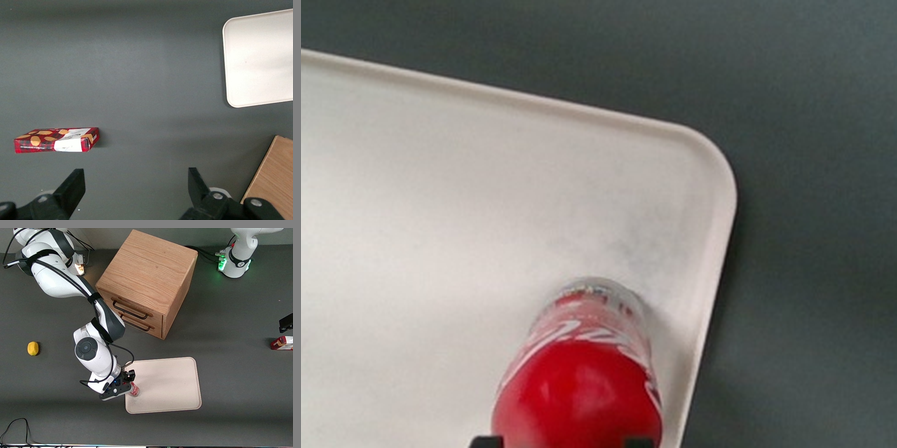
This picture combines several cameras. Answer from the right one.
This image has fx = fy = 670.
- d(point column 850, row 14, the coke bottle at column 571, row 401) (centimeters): 25
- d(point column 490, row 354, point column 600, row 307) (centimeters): 10
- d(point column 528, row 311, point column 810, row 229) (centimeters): 14
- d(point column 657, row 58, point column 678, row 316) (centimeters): 12
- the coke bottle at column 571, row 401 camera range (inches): 6
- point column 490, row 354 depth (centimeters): 32
